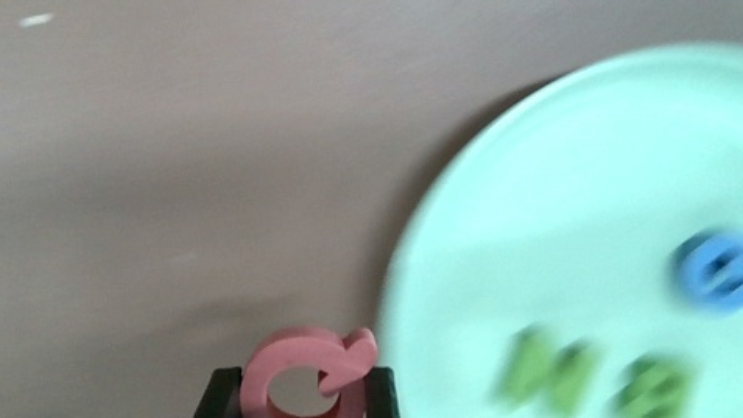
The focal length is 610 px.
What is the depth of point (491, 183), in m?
0.216
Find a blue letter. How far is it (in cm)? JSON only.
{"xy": [720, 270], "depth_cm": 22.5}
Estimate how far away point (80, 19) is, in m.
0.208
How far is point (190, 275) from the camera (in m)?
0.223
